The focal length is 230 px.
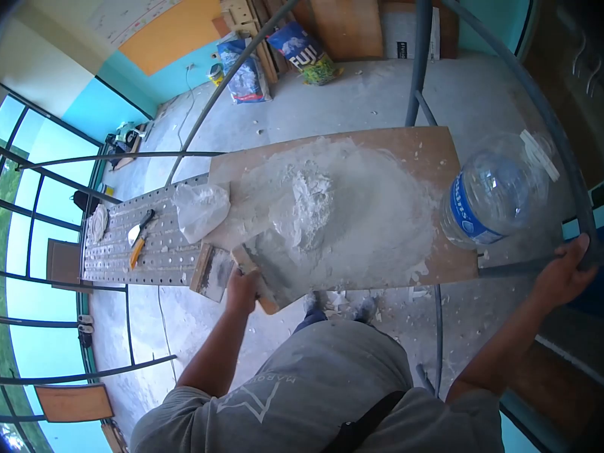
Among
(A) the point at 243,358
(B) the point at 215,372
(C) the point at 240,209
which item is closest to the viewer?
(B) the point at 215,372

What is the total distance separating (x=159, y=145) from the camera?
81.19 inches

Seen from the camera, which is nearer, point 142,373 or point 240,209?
point 240,209

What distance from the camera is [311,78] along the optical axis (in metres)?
1.640

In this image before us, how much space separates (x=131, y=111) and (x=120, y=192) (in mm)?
975

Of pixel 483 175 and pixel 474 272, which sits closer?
pixel 483 175

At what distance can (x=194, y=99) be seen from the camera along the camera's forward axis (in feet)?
6.735

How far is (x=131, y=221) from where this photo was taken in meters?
0.785

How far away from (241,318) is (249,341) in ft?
3.815

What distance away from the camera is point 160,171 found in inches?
76.42

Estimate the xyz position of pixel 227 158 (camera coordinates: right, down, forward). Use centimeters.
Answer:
(-24.0, -22.3, 70.5)

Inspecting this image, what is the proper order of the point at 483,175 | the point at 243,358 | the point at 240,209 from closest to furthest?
the point at 483,175 → the point at 240,209 → the point at 243,358

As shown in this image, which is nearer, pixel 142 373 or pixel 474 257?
pixel 474 257

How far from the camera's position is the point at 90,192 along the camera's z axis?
982mm

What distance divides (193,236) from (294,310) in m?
0.942

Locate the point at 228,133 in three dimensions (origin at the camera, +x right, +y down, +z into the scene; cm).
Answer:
(-63.0, -80.5, 181.5)

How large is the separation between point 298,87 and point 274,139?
1.877 feet

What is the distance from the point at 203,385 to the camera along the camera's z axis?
0.348 m

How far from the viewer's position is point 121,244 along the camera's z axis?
0.766 meters

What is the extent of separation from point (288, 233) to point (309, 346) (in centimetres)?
30.8

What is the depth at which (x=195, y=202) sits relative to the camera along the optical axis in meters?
0.657

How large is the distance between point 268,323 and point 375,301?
69.1 cm

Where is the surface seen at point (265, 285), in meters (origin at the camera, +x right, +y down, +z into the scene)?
(-0.085, 0.139, 0.535)
